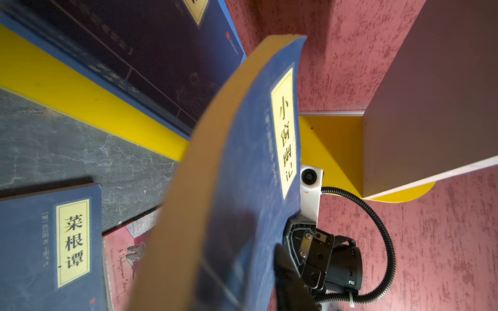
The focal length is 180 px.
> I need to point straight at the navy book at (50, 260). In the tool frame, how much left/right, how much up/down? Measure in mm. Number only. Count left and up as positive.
[218, -99]
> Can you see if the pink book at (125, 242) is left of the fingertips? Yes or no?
yes
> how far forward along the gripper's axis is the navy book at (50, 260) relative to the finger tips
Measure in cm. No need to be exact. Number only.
7
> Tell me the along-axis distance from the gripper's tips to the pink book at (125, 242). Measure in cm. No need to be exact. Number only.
13
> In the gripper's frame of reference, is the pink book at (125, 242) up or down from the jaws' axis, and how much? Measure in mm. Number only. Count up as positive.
-156
